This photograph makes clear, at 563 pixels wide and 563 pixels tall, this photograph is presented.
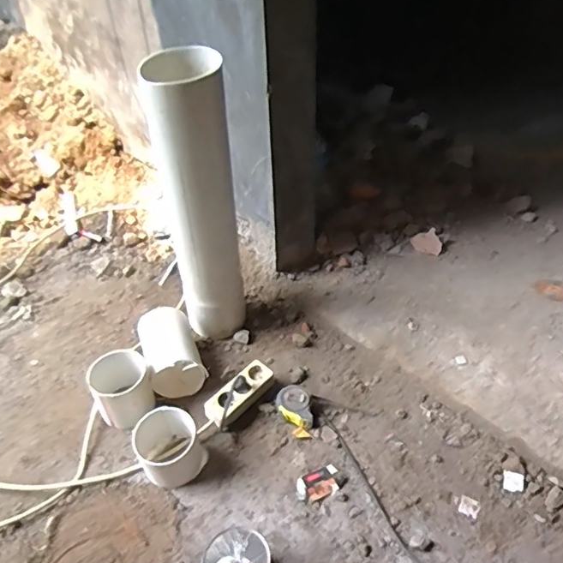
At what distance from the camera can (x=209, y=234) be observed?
1.094m

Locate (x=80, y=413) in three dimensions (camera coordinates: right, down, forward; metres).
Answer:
(-0.434, 0.286, 1.113)

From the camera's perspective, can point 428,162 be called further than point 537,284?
Yes

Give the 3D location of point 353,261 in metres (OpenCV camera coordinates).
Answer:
(0.197, -0.054, 1.394)

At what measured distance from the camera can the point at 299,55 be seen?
43.88 inches

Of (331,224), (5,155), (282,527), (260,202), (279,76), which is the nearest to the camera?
(282,527)

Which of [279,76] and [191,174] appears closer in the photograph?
[191,174]

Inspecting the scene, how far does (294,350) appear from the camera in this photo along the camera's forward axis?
1246 millimetres

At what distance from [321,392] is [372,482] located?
238 millimetres

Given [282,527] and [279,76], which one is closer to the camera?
[282,527]

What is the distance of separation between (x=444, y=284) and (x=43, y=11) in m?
1.522

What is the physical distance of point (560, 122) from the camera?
2229mm

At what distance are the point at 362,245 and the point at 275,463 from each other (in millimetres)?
672

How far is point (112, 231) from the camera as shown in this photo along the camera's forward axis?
1.692m

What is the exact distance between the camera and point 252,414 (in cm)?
108.1

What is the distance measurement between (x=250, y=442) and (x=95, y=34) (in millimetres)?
1260

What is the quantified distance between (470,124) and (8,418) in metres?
2.295

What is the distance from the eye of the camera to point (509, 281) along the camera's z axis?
1.337 metres

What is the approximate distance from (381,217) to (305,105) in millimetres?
455

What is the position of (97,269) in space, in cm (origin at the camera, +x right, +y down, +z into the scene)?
(-54.8, -3.6, 152.4)

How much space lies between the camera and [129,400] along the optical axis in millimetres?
1023

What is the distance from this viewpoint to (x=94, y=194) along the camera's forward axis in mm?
1768

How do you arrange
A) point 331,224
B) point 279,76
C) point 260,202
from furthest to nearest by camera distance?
1. point 331,224
2. point 260,202
3. point 279,76
